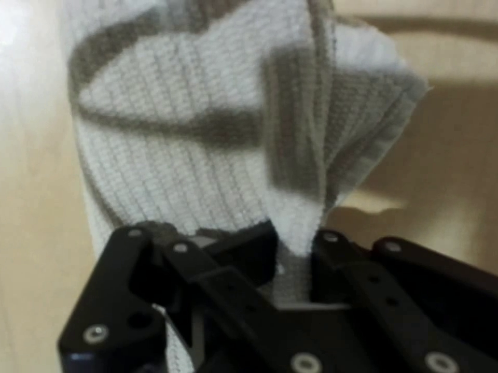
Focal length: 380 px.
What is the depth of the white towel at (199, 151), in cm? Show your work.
Real span ≈ 12.0 cm
Opposite edges: (79, 151), (386, 151)
Span in pixels = 386 - 79 = 307 px
Distance from the camera = focal length * real span / span in pixels = 380 * 12.0 / 307 = 14.9 cm
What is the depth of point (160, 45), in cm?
14.1
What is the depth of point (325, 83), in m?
0.134
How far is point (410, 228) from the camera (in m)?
0.186
